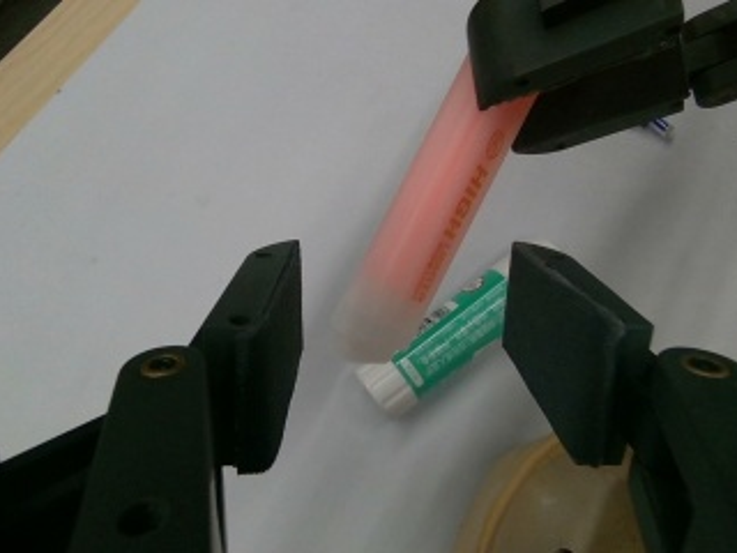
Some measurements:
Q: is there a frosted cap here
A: yes
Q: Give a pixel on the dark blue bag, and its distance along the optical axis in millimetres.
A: no dark blue bag in view
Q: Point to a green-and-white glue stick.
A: (443, 335)
